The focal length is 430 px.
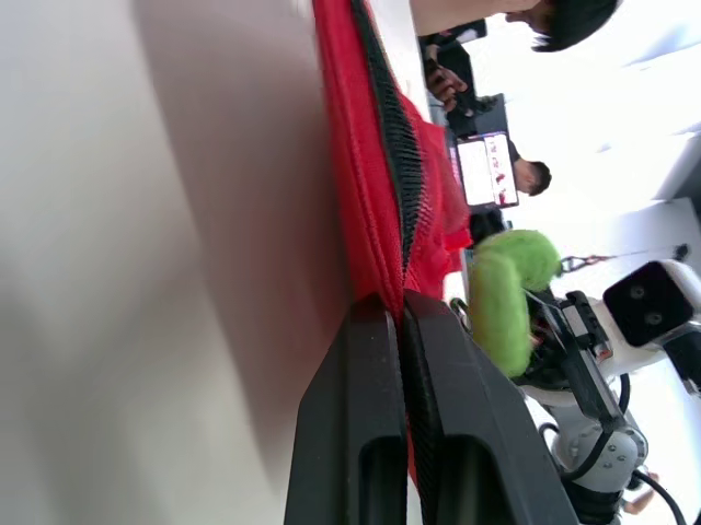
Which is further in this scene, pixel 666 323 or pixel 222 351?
pixel 666 323

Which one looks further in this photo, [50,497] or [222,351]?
[222,351]

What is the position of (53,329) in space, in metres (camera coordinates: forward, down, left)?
(0.068, 0.010, 0.048)

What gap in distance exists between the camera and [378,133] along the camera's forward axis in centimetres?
9.3

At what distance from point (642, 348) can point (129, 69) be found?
28.2 cm

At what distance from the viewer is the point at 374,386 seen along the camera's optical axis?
0.208 feet

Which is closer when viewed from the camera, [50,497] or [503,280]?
[50,497]

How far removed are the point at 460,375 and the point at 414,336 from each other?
1.2cm

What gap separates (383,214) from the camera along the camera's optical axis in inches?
3.49

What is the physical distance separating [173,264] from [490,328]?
0.461 ft

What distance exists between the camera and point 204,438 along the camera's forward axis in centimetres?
9.0

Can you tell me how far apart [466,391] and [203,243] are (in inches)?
2.64

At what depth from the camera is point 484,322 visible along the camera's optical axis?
189mm

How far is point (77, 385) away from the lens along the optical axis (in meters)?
0.071

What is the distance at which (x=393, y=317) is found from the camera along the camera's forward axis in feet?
0.269

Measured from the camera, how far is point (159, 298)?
0.281 ft

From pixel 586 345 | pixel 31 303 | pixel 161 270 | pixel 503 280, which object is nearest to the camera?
pixel 31 303

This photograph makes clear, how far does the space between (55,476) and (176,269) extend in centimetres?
4.1

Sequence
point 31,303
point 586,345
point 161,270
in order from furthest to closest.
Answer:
point 586,345 > point 161,270 > point 31,303

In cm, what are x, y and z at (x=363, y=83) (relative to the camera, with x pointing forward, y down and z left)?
(9.5, -4.0, -0.2)

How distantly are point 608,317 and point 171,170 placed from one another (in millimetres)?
262

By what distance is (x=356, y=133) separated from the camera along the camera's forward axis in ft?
0.298

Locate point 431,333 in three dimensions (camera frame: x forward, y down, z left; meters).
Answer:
(0.073, 0.011, -0.013)
